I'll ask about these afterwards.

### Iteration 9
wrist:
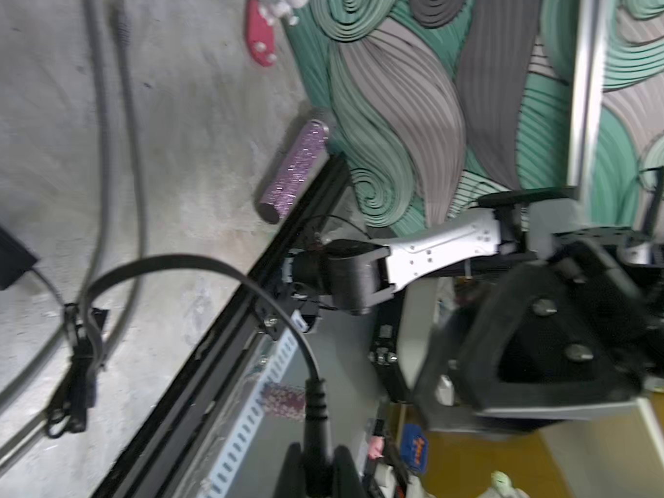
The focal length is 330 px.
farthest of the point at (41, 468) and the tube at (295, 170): the tube at (295, 170)

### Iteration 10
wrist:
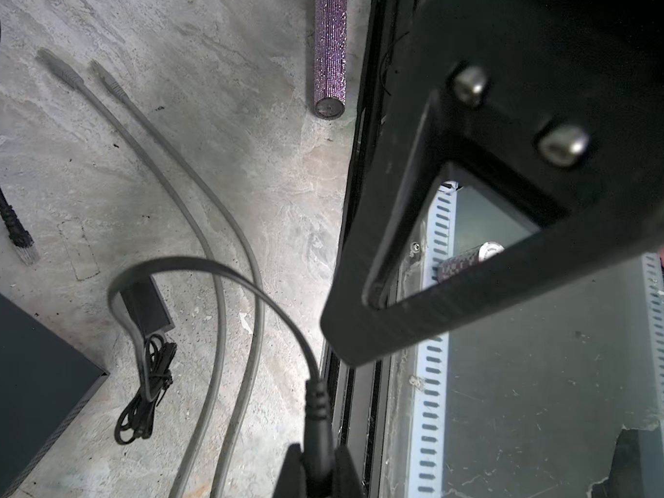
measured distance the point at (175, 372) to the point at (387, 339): 10.5in
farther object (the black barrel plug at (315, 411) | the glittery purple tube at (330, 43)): the glittery purple tube
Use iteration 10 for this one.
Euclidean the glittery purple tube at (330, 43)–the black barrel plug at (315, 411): 16.1in
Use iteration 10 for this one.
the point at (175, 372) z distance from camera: 11.1in
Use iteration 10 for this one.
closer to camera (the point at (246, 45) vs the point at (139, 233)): the point at (139, 233)
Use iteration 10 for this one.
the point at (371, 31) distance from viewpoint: 18.9in
